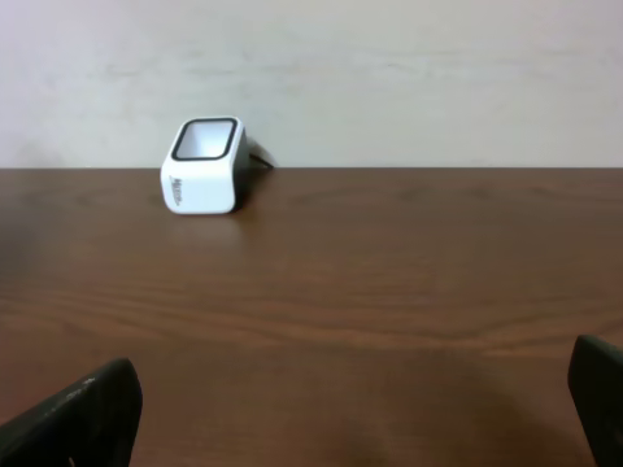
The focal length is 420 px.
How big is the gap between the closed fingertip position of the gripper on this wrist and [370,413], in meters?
0.20

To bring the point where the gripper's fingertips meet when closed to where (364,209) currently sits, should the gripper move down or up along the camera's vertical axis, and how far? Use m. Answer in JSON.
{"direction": "up", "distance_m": 0.063}

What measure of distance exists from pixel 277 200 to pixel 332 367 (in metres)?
0.28

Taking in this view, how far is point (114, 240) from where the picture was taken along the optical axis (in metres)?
0.49

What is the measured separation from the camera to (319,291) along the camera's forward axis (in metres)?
0.38

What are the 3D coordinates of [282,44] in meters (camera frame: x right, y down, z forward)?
(-0.037, -0.246, 0.549)

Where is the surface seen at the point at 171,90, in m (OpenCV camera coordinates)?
(-0.197, -0.204, 0.611)

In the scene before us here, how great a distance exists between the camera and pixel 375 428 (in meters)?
0.26

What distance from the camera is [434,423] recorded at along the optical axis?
0.26 metres

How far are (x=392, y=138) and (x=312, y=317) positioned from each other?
327 millimetres

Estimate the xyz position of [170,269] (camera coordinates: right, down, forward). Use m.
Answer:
(-0.141, 0.036, 0.435)

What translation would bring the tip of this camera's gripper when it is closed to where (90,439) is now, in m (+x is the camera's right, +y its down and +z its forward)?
(-0.048, 0.003, -0.014)

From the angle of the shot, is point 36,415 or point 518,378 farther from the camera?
point 518,378

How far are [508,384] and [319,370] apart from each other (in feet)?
0.43

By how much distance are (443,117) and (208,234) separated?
1.116 ft

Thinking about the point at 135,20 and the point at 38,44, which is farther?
the point at 38,44

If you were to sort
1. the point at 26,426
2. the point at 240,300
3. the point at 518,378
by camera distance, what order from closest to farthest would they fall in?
the point at 26,426 → the point at 518,378 → the point at 240,300

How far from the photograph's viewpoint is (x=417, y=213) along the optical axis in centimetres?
48.9

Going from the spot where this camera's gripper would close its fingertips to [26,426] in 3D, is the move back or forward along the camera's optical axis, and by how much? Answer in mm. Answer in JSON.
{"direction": "back", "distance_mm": 29}

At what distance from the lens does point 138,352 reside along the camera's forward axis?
339mm

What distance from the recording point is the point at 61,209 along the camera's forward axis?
1.883 ft

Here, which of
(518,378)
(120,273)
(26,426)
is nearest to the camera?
(26,426)

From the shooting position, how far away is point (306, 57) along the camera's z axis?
0.55 metres

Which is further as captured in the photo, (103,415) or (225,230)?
(225,230)

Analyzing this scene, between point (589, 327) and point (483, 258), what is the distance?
4.46 inches

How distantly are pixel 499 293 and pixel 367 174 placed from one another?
0.28 meters

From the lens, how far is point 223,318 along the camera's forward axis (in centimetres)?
36.4
